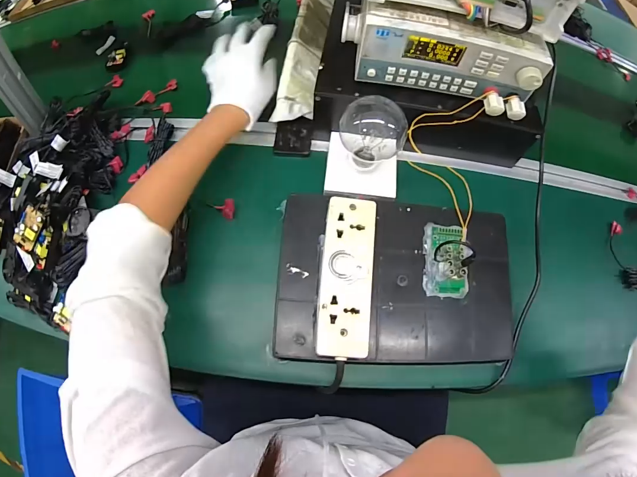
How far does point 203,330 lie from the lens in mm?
456

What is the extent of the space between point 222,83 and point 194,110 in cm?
10.4

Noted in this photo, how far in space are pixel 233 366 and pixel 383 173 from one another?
0.311m

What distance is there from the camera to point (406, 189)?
0.435 metres

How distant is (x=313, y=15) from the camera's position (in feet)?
1.767

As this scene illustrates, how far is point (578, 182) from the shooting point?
47.8cm

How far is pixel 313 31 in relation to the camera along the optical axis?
0.525 metres

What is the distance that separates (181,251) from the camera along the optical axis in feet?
1.446

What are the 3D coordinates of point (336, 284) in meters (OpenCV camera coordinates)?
(0.018, 0.046, 0.363)

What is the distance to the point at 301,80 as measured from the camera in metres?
0.484

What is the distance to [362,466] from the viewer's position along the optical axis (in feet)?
0.919

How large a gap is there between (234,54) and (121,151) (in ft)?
0.709

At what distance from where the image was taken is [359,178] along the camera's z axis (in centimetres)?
43.5

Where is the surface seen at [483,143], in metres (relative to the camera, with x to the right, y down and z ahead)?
(0.233, -0.139, 0.473)

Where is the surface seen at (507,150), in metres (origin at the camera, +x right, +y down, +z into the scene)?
(0.273, -0.132, 0.473)

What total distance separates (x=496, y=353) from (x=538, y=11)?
1.304 ft

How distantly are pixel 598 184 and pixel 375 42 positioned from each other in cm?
46.0

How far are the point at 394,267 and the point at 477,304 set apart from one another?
0.110m
